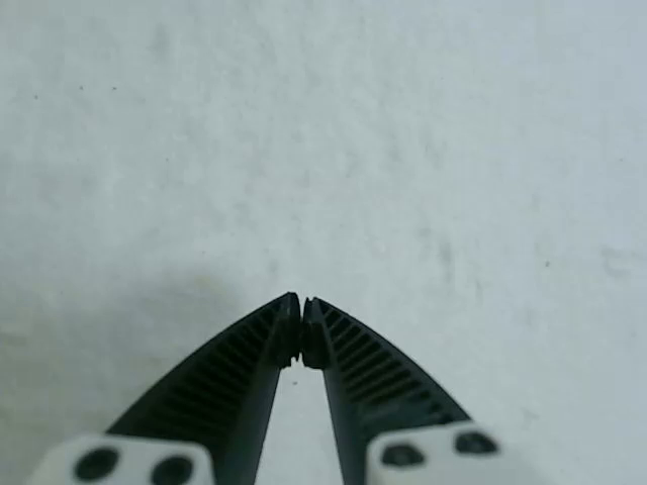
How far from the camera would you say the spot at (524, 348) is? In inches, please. Its depth is about 8 in.
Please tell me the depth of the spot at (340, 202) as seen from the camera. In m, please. Roughly 0.19 m from the viewpoint.
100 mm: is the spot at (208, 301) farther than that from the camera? yes
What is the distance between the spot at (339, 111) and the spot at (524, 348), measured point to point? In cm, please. Straight line: 13 cm.
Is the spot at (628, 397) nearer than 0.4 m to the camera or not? yes
